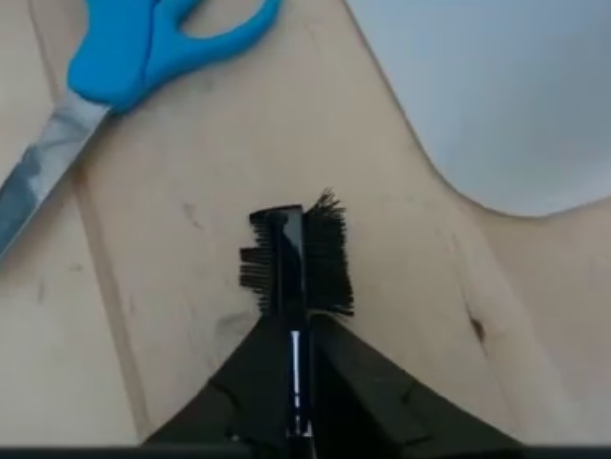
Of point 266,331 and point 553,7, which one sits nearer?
point 266,331

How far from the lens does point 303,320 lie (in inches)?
3.78

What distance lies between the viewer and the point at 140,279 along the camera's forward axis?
94 millimetres

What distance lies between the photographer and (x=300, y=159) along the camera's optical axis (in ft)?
0.369

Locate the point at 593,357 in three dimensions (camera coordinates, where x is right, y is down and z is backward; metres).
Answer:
(0.058, 0.026, -0.110)

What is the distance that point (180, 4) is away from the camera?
0.390ft

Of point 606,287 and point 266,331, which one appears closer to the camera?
point 266,331

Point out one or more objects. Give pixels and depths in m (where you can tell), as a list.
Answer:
- brush (297, 260)
- blue scissors (128, 67): 0.109 m

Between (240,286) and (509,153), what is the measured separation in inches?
2.75

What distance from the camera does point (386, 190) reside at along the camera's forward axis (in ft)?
0.374

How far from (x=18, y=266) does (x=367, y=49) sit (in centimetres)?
9.0

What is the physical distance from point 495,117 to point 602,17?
0.047m

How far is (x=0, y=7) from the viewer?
4.37 inches

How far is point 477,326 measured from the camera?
0.107m

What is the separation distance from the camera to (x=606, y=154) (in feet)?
0.428

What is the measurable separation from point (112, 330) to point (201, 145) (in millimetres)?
42

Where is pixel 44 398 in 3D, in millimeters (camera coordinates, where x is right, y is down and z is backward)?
(-44, 28, -83)
